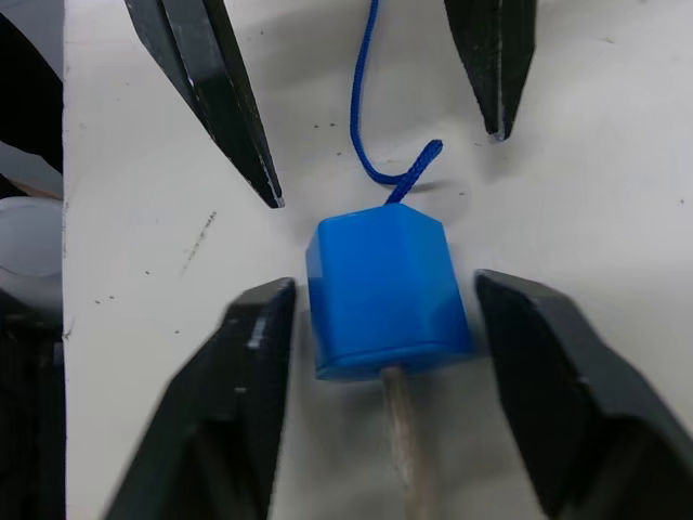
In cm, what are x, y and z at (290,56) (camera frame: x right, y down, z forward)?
(-1.8, -6.5, 13.8)

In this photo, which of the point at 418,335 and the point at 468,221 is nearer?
the point at 418,335

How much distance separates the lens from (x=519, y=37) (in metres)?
0.09

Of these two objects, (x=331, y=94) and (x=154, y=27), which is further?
(x=331, y=94)

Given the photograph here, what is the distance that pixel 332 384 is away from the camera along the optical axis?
0.10 m

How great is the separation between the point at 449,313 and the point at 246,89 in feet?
0.21

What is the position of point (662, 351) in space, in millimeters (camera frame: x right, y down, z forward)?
(66, 20, 88)

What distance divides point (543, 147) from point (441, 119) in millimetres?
28

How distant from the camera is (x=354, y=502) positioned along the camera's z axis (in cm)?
8.6

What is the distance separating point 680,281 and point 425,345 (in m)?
0.06

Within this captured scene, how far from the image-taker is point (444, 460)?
0.280 ft

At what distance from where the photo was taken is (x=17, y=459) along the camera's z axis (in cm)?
25.4

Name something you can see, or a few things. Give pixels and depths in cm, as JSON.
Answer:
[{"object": "blue block", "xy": [386, 286], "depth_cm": 8.7}]

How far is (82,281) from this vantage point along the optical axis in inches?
4.70

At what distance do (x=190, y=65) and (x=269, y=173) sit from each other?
0.086 feet

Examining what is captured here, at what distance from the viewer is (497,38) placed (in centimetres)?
8.8

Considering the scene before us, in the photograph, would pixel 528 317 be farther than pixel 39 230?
No

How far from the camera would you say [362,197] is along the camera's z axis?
11.5 cm
